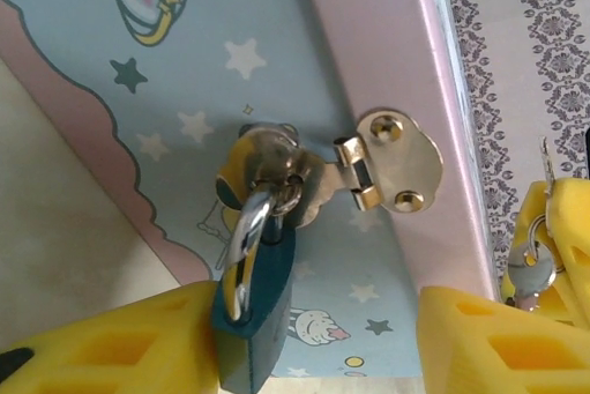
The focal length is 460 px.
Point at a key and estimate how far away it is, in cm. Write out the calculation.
Position in the image: (531, 275)
Opposite edges: (510, 281), (555, 271)
Size in pixels = sqrt((555 - 510)^2 + (281 - 271)^2) = 46 px
Actual size ≈ 1.3 cm
Depth = focal length * actual size / size in pixels = 460 * 1.3 / 46 = 13.0 cm
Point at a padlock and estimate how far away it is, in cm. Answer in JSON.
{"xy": [249, 316], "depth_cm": 7.5}
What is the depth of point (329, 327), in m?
0.115
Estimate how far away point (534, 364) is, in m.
0.072
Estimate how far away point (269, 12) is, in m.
0.067
